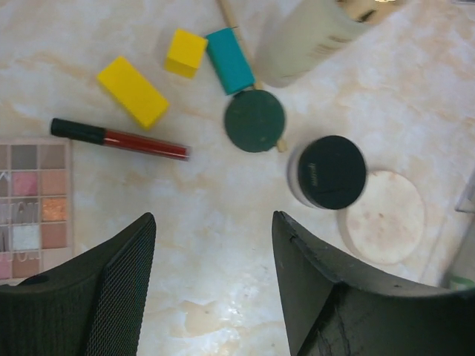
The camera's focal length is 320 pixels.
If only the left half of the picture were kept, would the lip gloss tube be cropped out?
no
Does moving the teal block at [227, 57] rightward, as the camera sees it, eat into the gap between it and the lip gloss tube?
no
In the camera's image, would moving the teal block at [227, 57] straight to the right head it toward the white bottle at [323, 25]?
yes
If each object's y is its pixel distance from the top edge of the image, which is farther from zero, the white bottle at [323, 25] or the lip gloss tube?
the lip gloss tube
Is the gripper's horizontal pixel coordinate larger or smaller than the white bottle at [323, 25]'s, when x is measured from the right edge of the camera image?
larger
